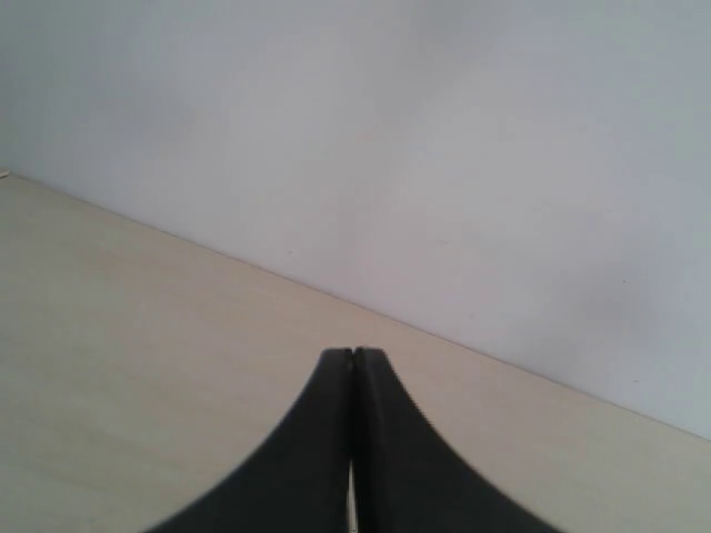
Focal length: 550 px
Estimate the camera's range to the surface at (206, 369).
Roughly 47.3 cm.
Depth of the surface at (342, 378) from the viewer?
Roughly 10.0 cm.
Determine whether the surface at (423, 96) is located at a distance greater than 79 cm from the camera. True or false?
False.
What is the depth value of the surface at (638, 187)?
Roughly 61.6 cm.
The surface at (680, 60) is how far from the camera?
Roughly 56.3 cm.
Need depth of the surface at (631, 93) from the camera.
Roughly 57.9 cm.
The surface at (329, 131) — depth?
Roughly 62.3 cm.
